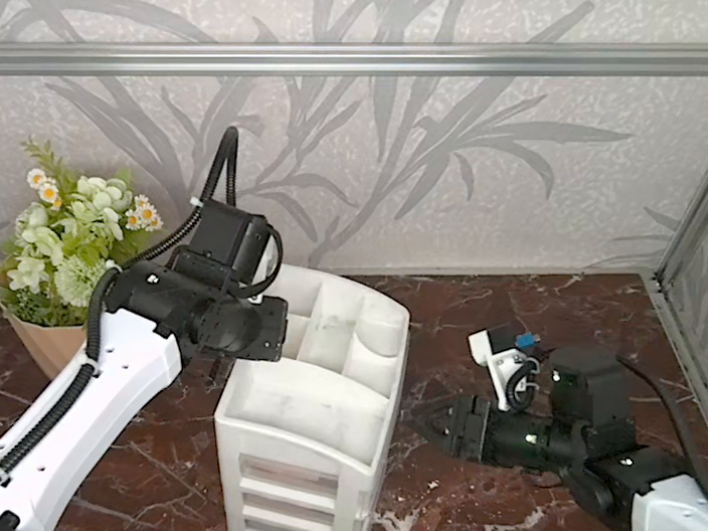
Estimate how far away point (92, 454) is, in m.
0.523
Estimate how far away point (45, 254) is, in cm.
85.1
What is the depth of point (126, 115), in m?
1.050
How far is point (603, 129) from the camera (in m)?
1.074
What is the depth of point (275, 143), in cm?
108.6
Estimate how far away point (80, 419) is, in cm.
50.6
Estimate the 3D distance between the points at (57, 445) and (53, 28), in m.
0.669
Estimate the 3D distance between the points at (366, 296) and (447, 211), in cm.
38.8
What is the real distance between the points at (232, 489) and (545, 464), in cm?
33.7
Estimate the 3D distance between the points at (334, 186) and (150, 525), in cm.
57.1
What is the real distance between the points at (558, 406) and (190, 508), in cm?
49.4
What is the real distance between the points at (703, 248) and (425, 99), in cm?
52.7
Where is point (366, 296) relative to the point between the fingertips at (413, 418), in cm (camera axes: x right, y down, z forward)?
-4.7, -13.9, 4.9
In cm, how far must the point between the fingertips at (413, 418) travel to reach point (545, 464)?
15.5
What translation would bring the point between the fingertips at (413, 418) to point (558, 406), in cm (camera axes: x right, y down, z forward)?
11.0, -2.6, -13.7
